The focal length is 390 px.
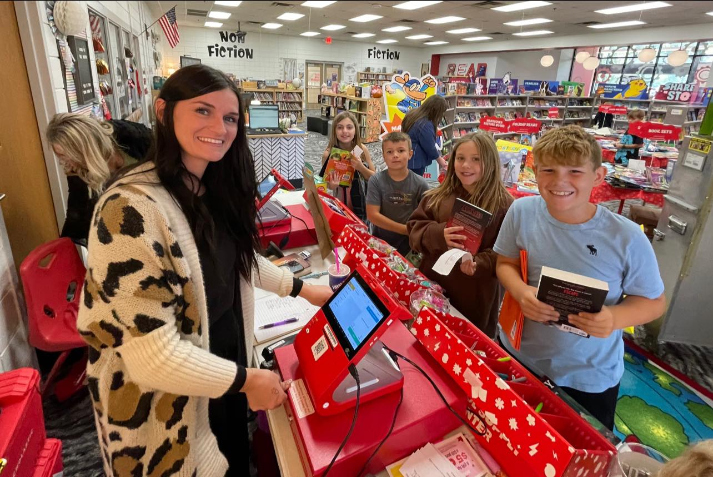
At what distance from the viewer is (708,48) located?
12.0 meters

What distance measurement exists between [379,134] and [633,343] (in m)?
8.51

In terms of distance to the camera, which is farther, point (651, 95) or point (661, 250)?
point (651, 95)

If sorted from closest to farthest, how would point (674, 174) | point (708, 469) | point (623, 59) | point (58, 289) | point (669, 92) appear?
point (708, 469)
point (58, 289)
point (674, 174)
point (669, 92)
point (623, 59)

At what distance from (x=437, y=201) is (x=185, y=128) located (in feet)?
4.87

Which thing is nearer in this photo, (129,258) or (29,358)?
(129,258)

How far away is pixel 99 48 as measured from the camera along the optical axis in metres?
3.34

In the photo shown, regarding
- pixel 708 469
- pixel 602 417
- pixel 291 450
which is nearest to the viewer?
pixel 708 469

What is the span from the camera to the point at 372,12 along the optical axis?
0.56 m

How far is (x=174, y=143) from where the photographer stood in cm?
98

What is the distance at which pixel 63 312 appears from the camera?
6.91ft

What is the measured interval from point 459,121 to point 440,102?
18.9ft

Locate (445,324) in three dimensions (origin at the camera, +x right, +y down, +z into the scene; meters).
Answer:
(0.30, 0.29, 1.31)

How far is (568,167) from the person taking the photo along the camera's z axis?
1.31m

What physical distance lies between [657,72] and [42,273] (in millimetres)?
17681

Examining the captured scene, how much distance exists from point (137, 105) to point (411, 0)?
597 centimetres

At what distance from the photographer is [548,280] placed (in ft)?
3.71

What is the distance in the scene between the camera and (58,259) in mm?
2059

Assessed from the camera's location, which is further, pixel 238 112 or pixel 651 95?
pixel 651 95

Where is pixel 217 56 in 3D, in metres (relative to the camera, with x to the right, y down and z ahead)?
(-4.78, -6.25, 13.57)

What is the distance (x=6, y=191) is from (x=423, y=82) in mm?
4773

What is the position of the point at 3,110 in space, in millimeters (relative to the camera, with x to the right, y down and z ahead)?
(-1895, -687, 2113)

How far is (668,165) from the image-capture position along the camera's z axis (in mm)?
5102
